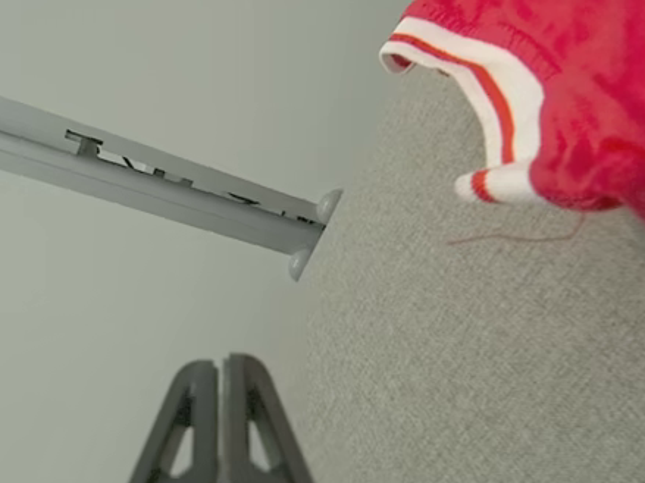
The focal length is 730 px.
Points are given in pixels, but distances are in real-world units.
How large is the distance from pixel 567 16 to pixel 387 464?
0.165 meters

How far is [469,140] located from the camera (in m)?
0.308

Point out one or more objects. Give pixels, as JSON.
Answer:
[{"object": "striped hem", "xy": [488, 96]}, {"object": "loose thread", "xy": [517, 238]}]

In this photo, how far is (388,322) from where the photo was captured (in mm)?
317

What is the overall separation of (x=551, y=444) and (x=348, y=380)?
0.456 feet

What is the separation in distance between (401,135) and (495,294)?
148 millimetres

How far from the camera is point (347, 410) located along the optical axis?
1.055 feet

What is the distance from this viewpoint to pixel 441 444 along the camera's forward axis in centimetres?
24.8

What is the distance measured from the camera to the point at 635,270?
0.663ft

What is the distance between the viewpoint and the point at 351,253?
0.386 m

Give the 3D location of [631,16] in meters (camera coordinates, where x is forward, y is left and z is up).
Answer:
(0.160, -0.060, 0.044)

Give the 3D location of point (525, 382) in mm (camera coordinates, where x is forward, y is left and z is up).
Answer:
(222, -59, -42)

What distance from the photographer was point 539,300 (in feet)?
0.759

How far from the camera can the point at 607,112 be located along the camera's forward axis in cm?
15.0
